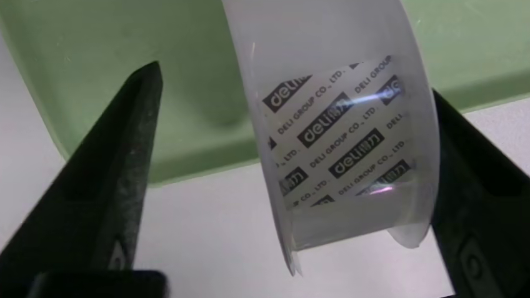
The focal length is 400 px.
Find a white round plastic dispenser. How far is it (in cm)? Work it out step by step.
Location: (337, 90)
Edge pixels: (248, 101), (420, 58)
Size in pixels = sqrt((420 - 248)^2 + (101 - 58)^2) = 177 px
Physical size: about 3.5 cm
Depth = focal length * physical size / size in pixels = 400 * 3.5 / 177 = 7.9 cm
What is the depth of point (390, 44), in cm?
8.0
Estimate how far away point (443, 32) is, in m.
0.181
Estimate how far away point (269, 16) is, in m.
0.082
